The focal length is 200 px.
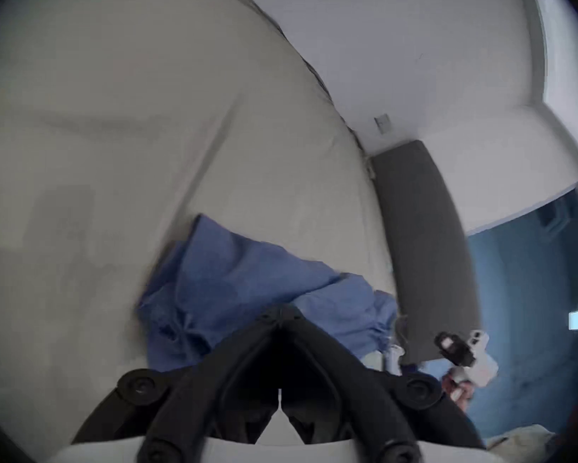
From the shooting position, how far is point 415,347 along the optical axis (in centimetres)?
83.0

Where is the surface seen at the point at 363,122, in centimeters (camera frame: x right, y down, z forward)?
(53.5, -76.1, 121.8)

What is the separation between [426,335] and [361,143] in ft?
4.493

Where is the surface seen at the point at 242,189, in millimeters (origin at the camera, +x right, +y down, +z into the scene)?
(-48, -43, 198)

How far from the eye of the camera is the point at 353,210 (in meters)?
0.627

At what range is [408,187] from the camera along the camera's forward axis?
1.209 meters

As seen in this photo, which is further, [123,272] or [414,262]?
[414,262]

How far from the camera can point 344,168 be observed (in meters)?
0.680

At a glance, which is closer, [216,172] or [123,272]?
[123,272]

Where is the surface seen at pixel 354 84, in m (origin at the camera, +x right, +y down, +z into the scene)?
(0.411, -0.885, 0.970)

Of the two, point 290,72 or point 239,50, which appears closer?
point 239,50

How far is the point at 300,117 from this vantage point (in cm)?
43.5

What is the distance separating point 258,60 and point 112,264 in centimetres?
45.7

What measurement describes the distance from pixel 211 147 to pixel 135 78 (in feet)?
0.335

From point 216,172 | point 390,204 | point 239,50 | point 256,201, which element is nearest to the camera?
point 216,172

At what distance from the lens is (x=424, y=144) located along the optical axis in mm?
1288

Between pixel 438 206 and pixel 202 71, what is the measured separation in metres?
1.363

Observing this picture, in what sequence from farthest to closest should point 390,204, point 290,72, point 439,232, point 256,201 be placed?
point 390,204, point 439,232, point 290,72, point 256,201

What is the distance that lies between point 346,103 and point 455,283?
1.266m

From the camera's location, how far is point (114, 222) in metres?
0.089

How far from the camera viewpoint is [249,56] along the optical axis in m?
0.293

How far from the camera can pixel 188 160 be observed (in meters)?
0.147

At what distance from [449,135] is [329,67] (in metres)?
1.126
